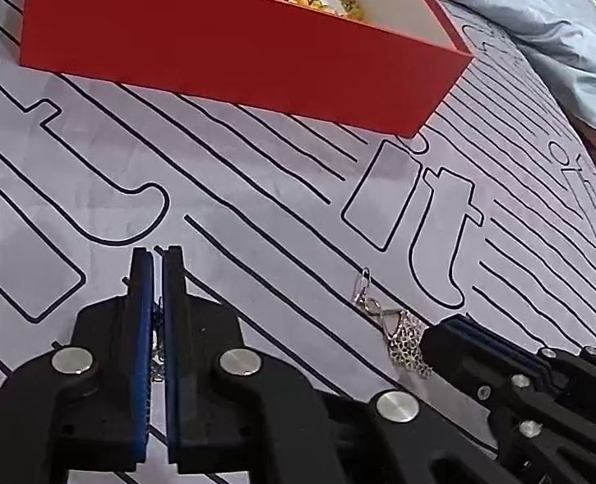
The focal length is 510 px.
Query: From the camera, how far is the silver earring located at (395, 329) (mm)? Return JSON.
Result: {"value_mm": 226}
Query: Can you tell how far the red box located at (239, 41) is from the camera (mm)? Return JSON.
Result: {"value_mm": 213}
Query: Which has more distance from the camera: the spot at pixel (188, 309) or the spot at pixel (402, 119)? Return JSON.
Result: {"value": "spot at pixel (402, 119)"}
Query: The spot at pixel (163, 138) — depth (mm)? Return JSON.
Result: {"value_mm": 217}
